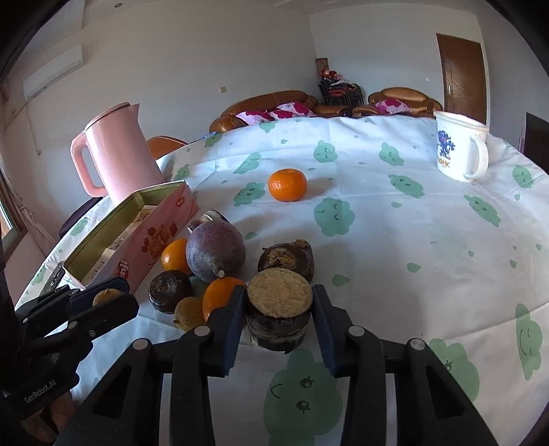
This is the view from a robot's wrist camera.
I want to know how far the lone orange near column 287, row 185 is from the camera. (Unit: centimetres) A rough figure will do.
24 cm
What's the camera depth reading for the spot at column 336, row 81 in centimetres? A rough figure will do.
312 cm
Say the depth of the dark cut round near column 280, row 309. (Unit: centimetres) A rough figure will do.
10 cm
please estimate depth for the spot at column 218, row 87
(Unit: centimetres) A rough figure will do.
229 cm
